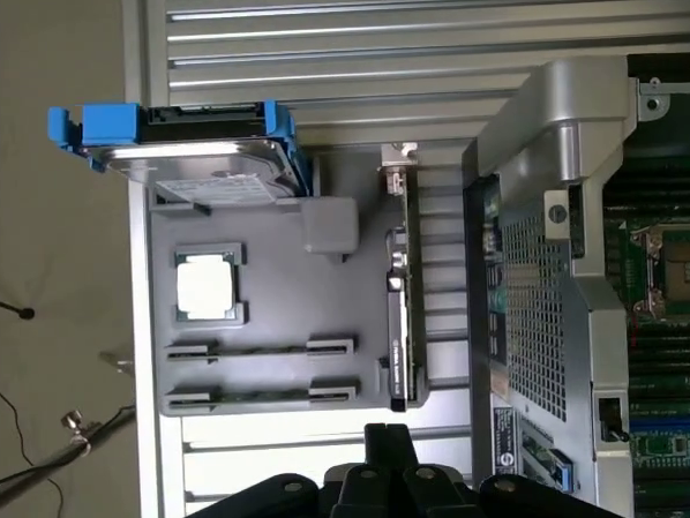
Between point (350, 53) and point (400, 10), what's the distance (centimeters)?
5.7 centimeters.
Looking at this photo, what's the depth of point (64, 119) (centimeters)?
21.6 centimeters.
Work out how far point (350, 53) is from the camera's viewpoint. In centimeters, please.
38.7 centimeters.
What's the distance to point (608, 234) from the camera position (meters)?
0.350 meters.
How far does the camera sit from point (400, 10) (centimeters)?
38.8 centimeters.
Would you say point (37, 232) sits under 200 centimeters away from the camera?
Yes.
